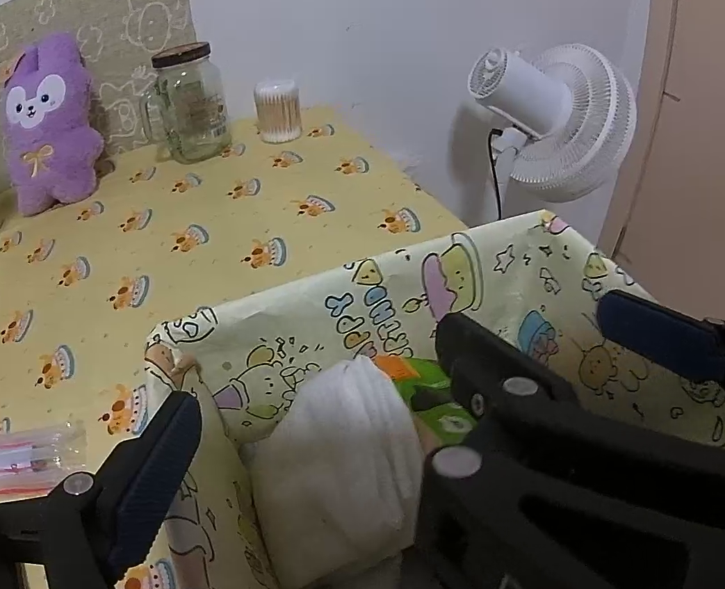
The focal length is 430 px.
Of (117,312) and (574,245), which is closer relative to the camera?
(574,245)

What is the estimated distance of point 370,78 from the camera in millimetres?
630

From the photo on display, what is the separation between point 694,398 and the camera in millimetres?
132

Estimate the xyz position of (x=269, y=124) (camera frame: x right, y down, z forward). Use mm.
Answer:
(-115, -212, 498)

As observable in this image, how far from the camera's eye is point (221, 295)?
30.3 centimetres

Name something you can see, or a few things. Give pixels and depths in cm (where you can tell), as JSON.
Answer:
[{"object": "storage box", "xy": [309, 311], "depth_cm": 16.4}, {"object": "clear glass jar", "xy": [191, 103]}, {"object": "fuzzy purple plush rabbit", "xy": [53, 124], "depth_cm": 37.4}, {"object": "table", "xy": [212, 214], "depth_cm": 38.5}]

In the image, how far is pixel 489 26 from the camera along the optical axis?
64.7cm

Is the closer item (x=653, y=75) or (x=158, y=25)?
(x=158, y=25)

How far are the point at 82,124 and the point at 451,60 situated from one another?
0.598 meters

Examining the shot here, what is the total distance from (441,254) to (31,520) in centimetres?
16.9

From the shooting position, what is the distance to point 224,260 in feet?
1.094

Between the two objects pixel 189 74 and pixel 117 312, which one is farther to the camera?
pixel 189 74

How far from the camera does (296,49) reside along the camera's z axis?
1.807 ft

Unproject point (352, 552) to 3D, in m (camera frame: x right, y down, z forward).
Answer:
(-0.003, 0.091, 0.131)

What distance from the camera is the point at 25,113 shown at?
355 millimetres

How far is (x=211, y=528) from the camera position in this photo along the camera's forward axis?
10.6 cm

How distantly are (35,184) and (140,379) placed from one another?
13.45 inches

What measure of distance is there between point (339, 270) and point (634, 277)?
126.7 cm
